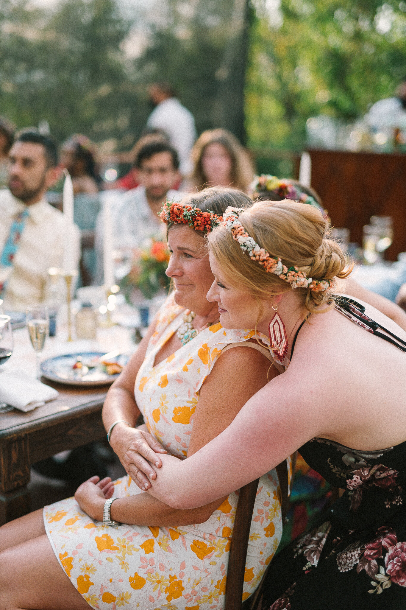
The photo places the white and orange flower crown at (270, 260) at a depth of 1.31m.
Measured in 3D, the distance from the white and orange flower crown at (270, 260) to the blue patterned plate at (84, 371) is 0.59m.
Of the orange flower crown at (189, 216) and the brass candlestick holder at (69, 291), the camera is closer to the orange flower crown.
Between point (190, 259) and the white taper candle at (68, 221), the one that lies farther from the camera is the white taper candle at (68, 221).
